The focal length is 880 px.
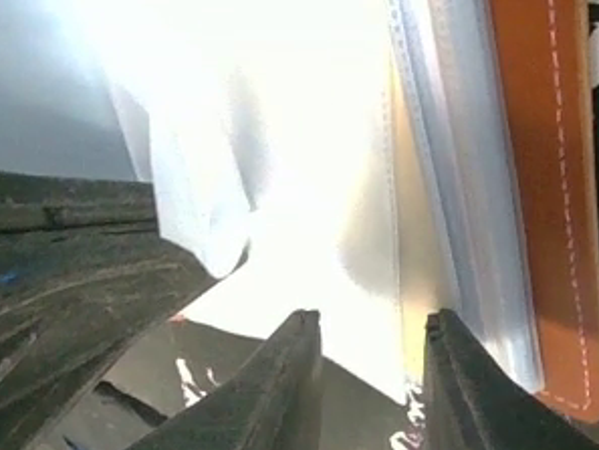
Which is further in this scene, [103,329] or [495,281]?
[103,329]

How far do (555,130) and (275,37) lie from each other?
1.70 inches

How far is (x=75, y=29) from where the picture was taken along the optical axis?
15.2 cm

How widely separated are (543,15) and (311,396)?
65 mm

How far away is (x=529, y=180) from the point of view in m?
0.124

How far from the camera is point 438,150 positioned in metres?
0.123

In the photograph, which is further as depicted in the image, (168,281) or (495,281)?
(168,281)

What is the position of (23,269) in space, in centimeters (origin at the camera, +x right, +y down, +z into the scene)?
(-4.1, 0.7, 13.6)

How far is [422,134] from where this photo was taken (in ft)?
0.403

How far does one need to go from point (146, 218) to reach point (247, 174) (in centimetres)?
2.0

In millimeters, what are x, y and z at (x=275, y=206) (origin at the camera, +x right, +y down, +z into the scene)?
(-4, -3, 153)

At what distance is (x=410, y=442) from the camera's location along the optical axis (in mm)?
213

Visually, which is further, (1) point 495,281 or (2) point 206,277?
(2) point 206,277

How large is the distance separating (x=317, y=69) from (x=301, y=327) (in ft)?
0.126

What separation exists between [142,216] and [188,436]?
0.071 meters

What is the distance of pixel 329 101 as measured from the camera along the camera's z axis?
5.14 inches

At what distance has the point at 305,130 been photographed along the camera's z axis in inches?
5.41

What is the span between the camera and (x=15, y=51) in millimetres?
156

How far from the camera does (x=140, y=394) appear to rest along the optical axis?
0.300 metres

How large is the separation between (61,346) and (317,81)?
6.7cm

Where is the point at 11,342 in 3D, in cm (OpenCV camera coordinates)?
(-4.6, 1.9, 14.7)
